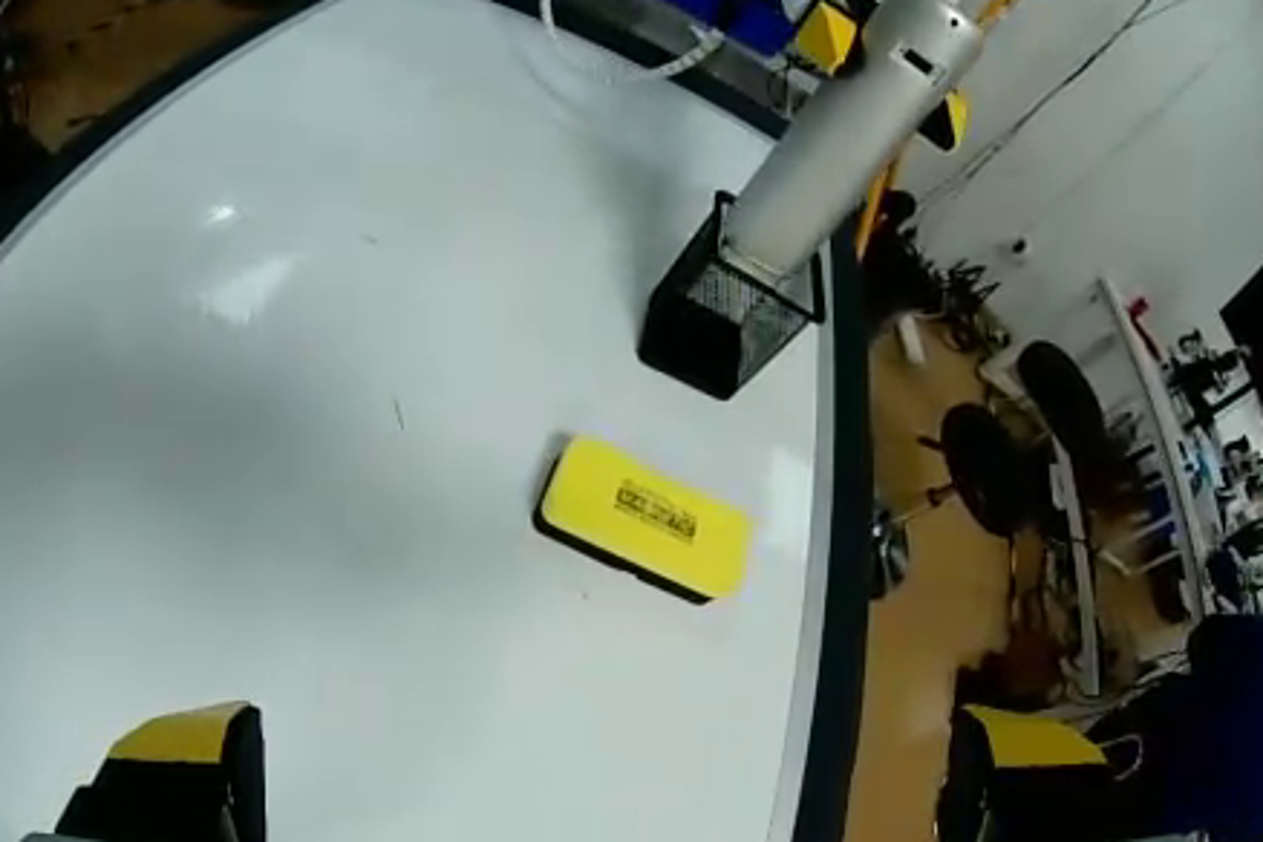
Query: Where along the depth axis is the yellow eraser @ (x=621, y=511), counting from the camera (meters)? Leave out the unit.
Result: 0.304
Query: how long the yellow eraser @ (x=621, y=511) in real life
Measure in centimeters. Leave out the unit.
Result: 11.4
